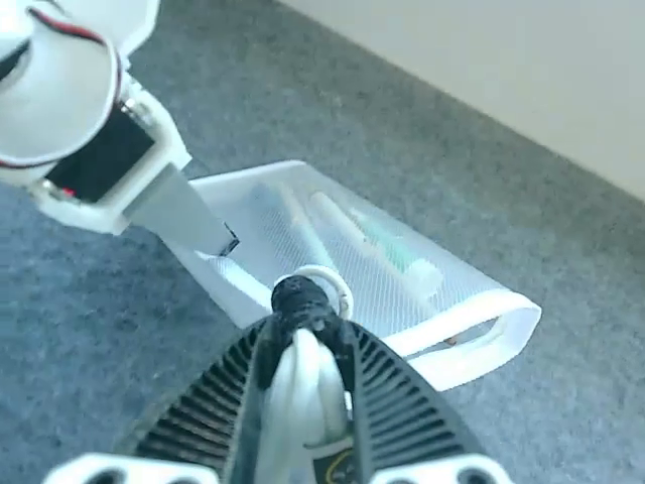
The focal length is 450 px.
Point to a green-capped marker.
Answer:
(388,247)

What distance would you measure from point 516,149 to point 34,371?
1.461 feet

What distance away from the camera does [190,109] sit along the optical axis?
378 mm

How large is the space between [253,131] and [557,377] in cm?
30.6

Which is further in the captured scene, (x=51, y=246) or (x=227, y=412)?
(x=51, y=246)

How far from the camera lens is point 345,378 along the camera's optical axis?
0.364ft

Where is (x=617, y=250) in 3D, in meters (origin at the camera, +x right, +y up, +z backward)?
(0.266, -0.008, -0.429)

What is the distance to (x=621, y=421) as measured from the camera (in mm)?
330

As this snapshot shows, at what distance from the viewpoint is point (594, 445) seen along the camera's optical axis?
1.031ft

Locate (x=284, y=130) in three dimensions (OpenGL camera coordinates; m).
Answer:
(-0.043, 0.097, -0.395)

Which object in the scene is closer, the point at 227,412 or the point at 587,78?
the point at 227,412

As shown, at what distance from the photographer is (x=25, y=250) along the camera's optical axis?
0.923 feet

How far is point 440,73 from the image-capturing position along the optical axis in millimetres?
475

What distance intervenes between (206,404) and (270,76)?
0.386m

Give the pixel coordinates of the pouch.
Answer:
[454,334]

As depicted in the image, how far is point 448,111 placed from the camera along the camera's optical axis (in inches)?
18.55

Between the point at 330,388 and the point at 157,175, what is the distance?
9.4cm

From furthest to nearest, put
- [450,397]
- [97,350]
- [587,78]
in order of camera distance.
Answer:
[587,78]
[450,397]
[97,350]

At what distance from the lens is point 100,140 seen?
141mm
